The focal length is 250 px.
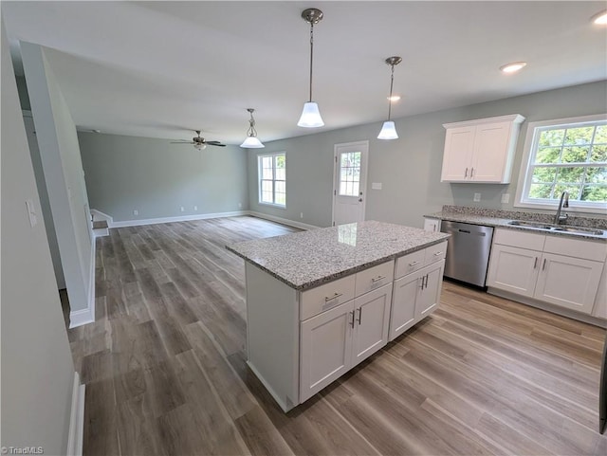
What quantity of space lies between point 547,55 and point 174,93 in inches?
154

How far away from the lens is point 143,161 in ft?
22.3

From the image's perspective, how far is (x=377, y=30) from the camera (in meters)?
1.78

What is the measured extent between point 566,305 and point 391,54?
10.00 ft

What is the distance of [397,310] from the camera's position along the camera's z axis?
200 cm

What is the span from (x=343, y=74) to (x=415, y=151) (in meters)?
2.23

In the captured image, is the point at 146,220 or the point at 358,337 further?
the point at 146,220

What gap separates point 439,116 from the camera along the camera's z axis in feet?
12.6

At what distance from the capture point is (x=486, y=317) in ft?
8.50

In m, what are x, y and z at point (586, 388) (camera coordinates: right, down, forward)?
(1.98, 1.12, 1.73)

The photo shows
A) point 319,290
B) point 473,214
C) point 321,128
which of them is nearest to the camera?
point 319,290

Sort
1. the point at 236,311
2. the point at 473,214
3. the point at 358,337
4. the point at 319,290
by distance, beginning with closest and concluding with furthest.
the point at 319,290
the point at 358,337
the point at 236,311
the point at 473,214

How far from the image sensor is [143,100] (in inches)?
137

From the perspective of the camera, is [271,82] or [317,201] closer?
[271,82]

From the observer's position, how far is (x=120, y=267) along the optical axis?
383cm

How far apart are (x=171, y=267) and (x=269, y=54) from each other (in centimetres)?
324

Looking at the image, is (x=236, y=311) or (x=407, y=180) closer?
(x=236, y=311)

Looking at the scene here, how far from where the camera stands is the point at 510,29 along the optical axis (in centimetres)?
177

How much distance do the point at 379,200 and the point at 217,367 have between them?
13.0 feet

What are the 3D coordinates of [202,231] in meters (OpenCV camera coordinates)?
(-2.54, 0.10, 6.22)

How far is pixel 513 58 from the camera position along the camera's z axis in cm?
216

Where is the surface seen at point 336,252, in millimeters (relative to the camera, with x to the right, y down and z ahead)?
(233, 175, 1759)

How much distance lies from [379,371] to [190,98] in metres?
3.86
